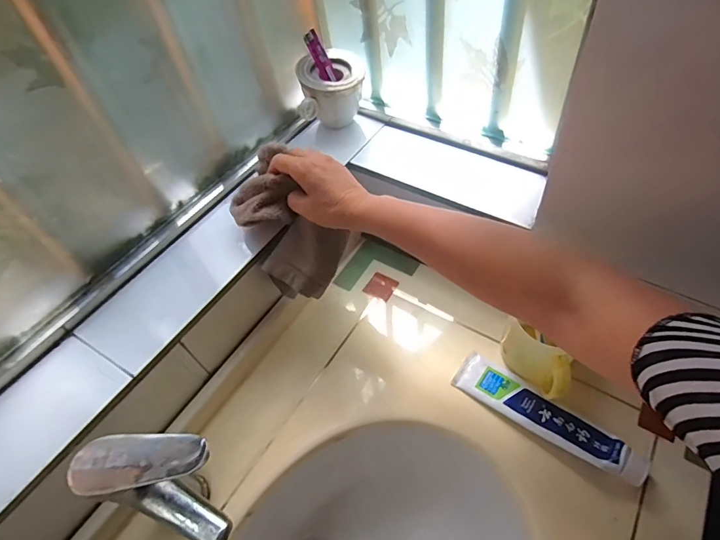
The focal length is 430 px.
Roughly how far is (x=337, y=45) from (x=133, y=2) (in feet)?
0.863

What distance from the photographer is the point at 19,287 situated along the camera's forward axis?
0.425m

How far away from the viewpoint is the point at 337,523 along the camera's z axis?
1.945 feet

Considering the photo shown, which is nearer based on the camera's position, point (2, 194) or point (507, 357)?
point (2, 194)

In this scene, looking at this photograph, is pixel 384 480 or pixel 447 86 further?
pixel 384 480

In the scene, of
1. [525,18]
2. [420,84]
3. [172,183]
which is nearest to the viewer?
[525,18]

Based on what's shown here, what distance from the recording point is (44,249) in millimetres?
433

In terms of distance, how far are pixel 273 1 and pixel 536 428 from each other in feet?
1.942

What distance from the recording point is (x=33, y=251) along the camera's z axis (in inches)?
16.70

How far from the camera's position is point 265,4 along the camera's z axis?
0.530 metres

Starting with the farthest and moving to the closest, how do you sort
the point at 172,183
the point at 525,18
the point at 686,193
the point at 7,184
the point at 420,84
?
1. the point at 420,84
2. the point at 172,183
3. the point at 525,18
4. the point at 7,184
5. the point at 686,193

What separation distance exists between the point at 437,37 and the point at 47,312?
1.675 feet

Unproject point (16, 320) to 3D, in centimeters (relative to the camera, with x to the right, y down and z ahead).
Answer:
(-31.7, 4.7, 43.5)

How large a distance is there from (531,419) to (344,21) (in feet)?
1.794

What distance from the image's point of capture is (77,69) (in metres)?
0.400

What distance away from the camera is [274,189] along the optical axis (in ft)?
1.541

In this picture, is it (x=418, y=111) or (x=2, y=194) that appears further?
(x=418, y=111)

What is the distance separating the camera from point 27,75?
1.200ft

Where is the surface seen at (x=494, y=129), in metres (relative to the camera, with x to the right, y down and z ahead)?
(0.176, -0.182, 0.543)

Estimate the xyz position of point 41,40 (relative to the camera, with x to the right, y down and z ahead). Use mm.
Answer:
(-256, -187, 377)

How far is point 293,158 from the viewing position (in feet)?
1.477

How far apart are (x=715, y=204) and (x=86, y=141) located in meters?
0.550

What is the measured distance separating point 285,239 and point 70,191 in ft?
0.662
